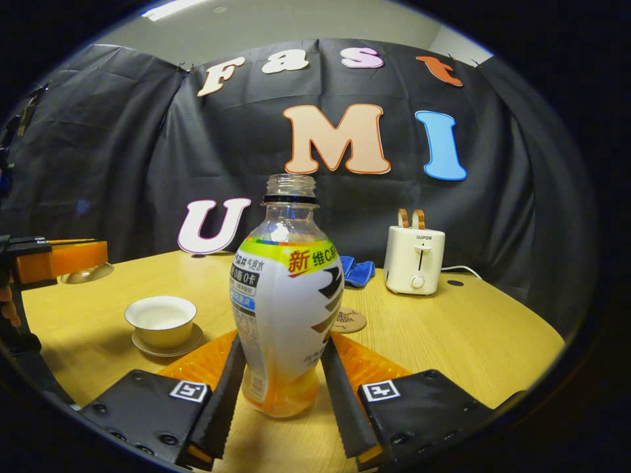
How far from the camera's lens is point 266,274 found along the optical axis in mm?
93

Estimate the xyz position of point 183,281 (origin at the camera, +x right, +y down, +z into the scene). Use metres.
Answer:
(-0.340, 0.133, 0.453)

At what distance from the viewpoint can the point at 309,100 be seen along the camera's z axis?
0.723 m

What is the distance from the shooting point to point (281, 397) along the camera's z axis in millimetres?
112

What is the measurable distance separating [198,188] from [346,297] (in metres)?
0.916

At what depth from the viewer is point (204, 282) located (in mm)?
473

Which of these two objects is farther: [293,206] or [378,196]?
[378,196]

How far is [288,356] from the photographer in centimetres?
10.1

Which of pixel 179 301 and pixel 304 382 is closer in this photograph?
pixel 304 382

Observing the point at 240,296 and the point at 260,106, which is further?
the point at 260,106

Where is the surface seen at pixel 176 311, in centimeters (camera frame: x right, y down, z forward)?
(-18.0, 11.4, 21.5)

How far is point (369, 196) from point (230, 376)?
775 millimetres

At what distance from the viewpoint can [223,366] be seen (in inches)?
3.31

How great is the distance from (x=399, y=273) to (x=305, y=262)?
483mm

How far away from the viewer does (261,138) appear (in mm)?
807

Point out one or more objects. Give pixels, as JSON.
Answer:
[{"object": "lid", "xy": [87, 272]}, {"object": "uncapped water bottle", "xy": [284, 295]}, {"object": "white teacup", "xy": [160, 320]}]

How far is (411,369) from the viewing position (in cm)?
20.7

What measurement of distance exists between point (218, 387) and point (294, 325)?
5.3cm
